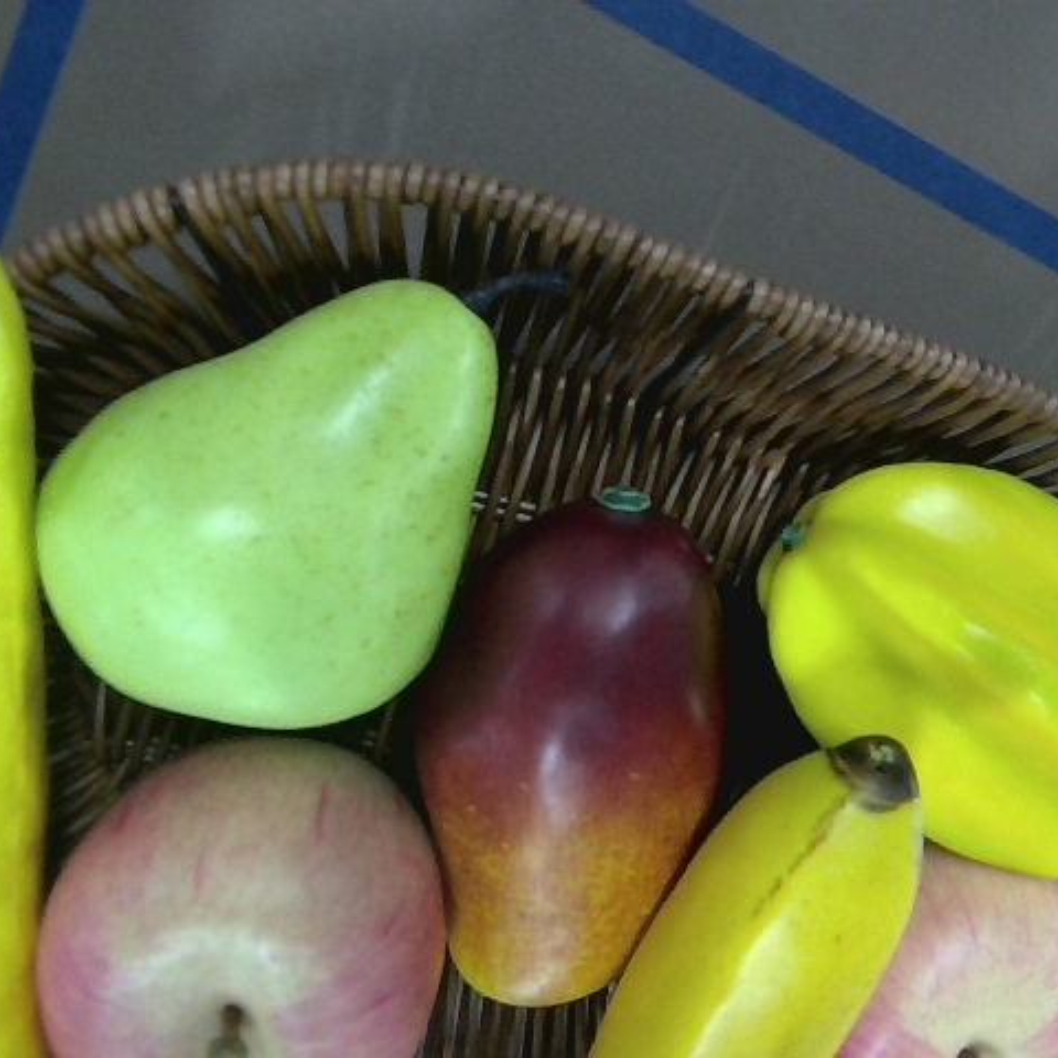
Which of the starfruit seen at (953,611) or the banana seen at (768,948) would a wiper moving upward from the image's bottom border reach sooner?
The banana
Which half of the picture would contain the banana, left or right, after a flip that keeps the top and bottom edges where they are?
Left
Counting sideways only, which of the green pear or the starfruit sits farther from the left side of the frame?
The starfruit
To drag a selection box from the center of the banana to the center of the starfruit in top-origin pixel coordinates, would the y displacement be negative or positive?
Negative
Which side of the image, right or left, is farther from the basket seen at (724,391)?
Left
